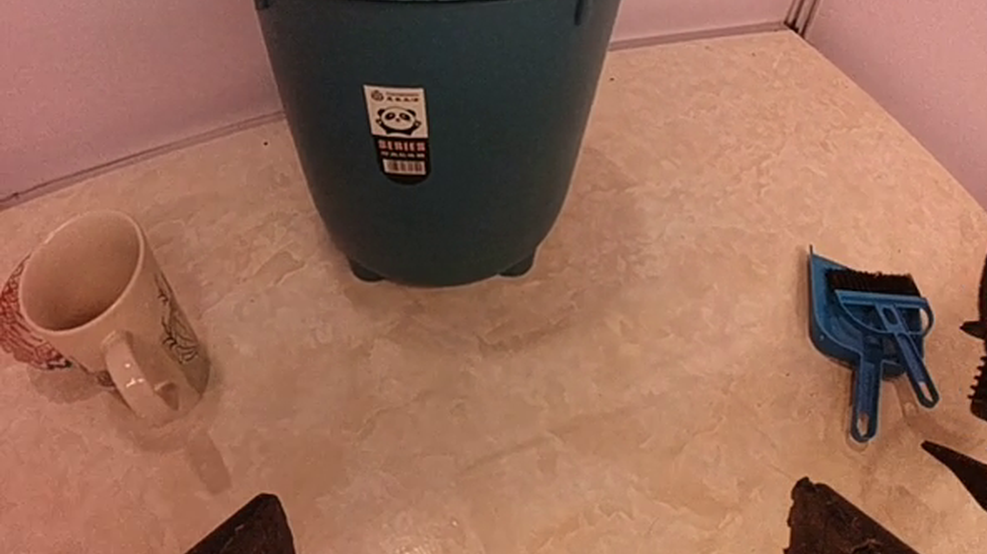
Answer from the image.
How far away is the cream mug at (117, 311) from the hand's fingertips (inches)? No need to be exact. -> 11in
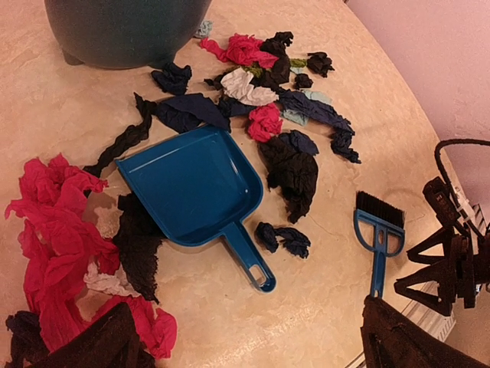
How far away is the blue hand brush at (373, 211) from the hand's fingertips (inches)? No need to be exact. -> 13in
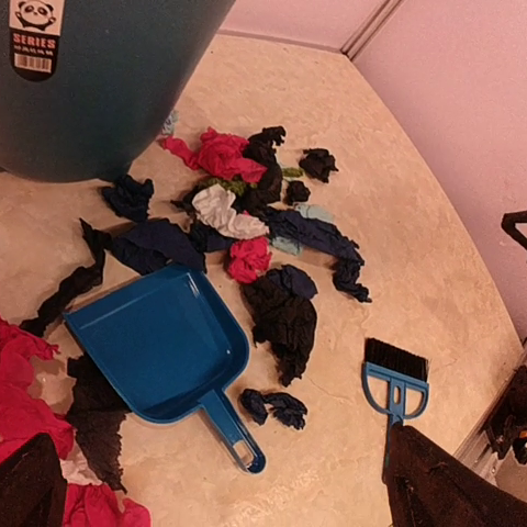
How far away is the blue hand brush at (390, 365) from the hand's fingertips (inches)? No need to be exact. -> 14in
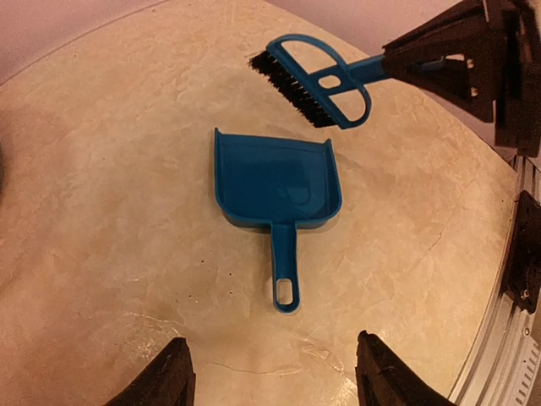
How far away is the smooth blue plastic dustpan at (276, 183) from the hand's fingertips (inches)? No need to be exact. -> 8in
